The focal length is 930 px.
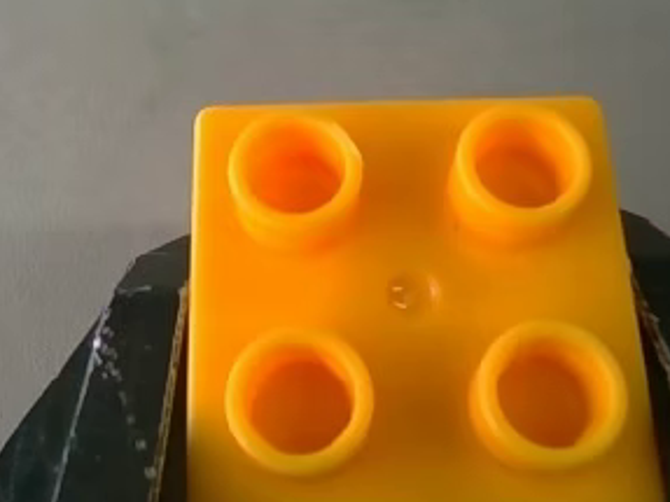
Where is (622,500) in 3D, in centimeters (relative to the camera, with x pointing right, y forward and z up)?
(2.0, 6.6, -1.8)

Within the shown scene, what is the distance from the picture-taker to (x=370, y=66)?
0.398ft

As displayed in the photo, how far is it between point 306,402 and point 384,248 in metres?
0.013

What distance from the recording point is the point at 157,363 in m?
0.073

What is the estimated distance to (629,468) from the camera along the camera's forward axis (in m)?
0.067

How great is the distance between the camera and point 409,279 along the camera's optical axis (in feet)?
0.235

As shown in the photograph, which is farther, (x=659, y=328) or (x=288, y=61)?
(x=288, y=61)

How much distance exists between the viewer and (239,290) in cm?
7.1

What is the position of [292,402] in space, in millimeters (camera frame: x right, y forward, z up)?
(-3, 68, -11)

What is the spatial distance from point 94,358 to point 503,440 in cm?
3.3

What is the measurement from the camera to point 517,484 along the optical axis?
2.62 inches

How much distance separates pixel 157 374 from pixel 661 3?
0.289 ft

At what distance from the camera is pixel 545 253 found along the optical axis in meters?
0.073

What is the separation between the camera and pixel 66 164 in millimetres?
114

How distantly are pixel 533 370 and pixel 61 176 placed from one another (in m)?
0.069

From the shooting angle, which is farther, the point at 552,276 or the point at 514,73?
the point at 514,73

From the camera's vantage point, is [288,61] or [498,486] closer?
[498,486]

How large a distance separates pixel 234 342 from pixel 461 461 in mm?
19

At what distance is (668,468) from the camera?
6.8cm

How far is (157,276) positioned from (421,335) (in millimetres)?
29

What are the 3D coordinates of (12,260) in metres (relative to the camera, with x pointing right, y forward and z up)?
(-0.039, 0.110, -0.001)
